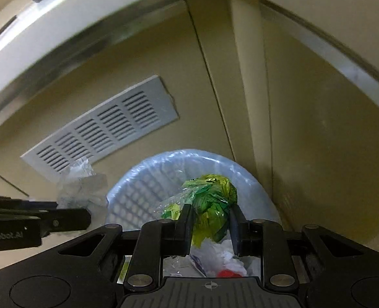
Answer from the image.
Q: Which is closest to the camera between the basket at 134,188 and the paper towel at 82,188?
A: Looks like the paper towel.
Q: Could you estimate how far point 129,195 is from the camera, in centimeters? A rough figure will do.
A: It's 35 cm away.
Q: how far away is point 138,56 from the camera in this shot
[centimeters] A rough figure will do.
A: Roughly 25 cm from the viewpoint.
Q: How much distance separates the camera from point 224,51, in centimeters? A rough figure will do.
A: Roughly 29 cm from the viewpoint.
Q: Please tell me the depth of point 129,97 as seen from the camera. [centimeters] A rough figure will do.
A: Somewhere near 29 cm.
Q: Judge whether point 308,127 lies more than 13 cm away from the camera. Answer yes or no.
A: Yes.
